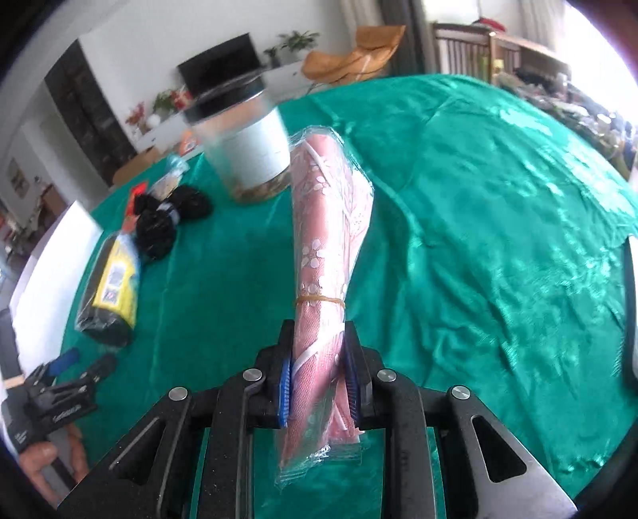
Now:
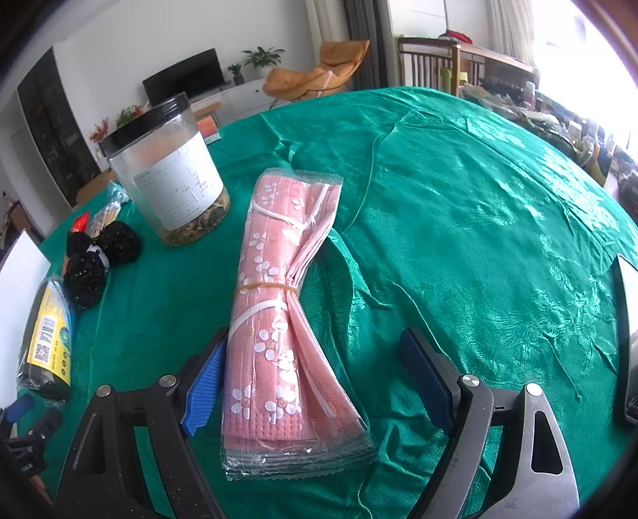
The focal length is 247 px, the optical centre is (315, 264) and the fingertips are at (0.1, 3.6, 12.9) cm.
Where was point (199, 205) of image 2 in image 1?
[273, 169]
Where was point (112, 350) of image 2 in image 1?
[186, 291]
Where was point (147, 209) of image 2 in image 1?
[226, 170]
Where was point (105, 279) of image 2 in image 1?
[175, 233]
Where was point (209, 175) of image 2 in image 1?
[282, 146]
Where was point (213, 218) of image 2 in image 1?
[285, 181]
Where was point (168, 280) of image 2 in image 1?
[242, 232]
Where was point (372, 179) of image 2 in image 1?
[419, 154]
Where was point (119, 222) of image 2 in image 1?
[186, 186]
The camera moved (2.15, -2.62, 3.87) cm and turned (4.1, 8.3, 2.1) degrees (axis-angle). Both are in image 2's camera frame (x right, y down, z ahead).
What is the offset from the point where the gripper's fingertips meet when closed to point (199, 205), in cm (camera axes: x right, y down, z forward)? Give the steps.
In image 1: (273, 169)
Lens distortion: too large to triangulate
Depth ~ 18.5 cm
Right of the camera ~ -9.6 cm
Down from the camera ~ -4.9 cm
Offset = (right, down, depth) - fingertips = (-9.6, -4.9, 18.5) - (0.1, 3.6, 12.9) = (-9.7, -8.5, 5.6) cm
Is that point where the fingertips would close? no
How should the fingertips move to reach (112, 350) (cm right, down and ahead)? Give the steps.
In image 1: (186, 291)
Lens distortion: too large to triangulate
Depth ~ 13.7 cm
Right of the camera ~ -16.1 cm
Down from the camera ~ 6.9 cm
Offset = (right, down, depth) - fingertips = (-16.1, 6.9, 13.7) - (0.1, 3.6, 12.9) = (-16.2, 3.3, 0.8) cm
Is that point where the fingertips would close? no
